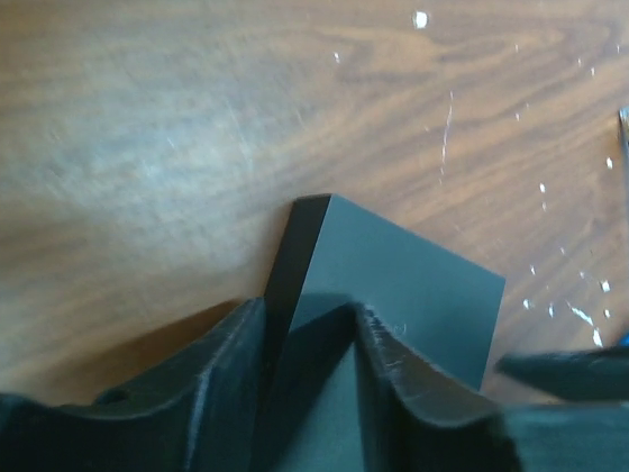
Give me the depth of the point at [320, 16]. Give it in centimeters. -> about 17cm
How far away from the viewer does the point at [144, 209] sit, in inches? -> about 6in
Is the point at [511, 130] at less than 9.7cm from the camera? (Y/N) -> N
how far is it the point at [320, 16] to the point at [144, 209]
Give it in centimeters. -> about 10cm
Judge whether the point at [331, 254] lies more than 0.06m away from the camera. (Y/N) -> Y
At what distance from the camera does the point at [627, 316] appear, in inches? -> about 12in
